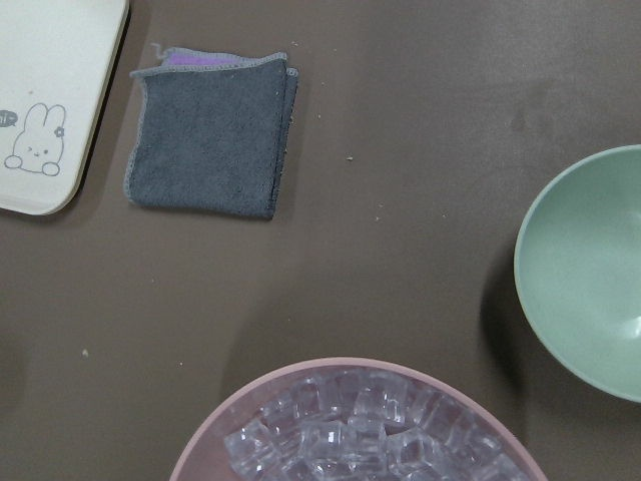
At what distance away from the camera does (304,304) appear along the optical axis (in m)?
0.335

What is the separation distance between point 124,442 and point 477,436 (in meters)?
0.261

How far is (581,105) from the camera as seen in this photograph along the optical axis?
0.314 meters

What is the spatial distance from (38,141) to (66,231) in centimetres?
8.9

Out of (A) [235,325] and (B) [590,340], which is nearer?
(B) [590,340]

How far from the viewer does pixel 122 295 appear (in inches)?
14.47

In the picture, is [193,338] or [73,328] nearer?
[193,338]

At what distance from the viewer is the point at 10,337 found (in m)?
0.384

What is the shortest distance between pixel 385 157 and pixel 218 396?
0.697 feet

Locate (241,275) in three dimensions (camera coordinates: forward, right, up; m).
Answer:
(0.349, -0.060, -0.027)

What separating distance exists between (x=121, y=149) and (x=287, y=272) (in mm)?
180

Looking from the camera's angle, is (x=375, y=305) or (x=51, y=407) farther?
(x=51, y=407)

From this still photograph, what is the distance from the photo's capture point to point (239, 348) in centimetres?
34.0

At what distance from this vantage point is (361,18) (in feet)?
1.178

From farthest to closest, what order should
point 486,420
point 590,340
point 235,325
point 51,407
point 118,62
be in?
point 118,62 → point 51,407 → point 235,325 → point 590,340 → point 486,420

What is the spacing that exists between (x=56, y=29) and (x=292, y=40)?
0.228 meters

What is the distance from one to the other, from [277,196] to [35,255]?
0.712 ft

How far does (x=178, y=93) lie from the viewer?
0.373 meters

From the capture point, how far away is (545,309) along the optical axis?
277mm

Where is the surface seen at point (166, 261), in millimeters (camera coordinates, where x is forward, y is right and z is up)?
(364, -122, -17)

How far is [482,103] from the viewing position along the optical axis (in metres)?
0.329

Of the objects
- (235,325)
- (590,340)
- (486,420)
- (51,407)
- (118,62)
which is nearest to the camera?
(486,420)

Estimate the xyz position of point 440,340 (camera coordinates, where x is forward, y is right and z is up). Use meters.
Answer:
(0.311, 0.080, -0.068)
